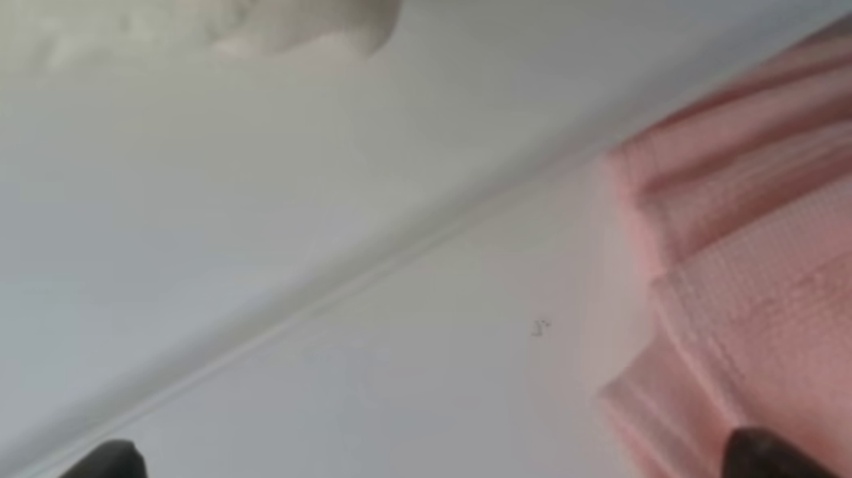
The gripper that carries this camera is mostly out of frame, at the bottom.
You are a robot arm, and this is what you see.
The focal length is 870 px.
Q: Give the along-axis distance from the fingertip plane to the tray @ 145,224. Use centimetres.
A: 8.1 centimetres
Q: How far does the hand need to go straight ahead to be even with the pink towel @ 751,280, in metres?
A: 0.086 metres
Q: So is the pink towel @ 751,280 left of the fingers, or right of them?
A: Right
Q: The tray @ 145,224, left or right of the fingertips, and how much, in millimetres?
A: Left by 59 millimetres
